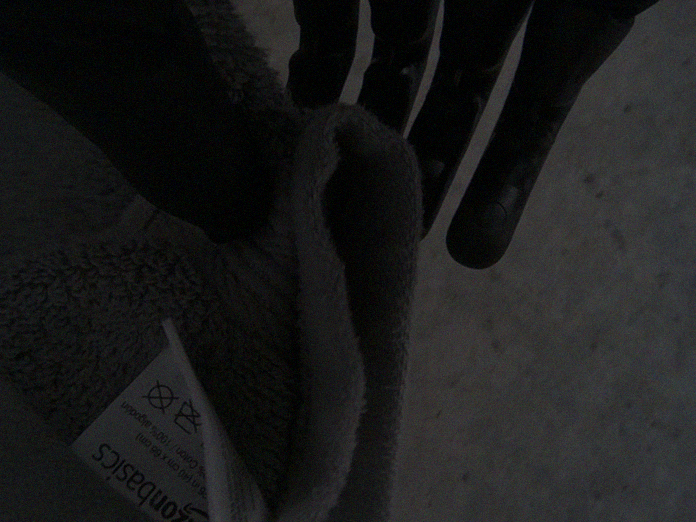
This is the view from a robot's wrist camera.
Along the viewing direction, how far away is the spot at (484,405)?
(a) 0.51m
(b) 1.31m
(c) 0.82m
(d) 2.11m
(a)
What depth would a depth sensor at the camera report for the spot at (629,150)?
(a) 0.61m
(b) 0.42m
(a)
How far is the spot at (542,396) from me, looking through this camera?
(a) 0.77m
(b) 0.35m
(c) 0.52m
(c)
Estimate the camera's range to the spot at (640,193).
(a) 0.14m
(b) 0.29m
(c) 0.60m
(c)
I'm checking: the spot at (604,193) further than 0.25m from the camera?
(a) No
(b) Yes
(b)
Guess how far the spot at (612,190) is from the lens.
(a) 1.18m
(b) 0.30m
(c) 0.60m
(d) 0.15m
(c)
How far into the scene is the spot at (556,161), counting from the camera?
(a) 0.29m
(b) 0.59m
(b)
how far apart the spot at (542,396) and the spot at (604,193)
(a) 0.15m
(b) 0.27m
(b)
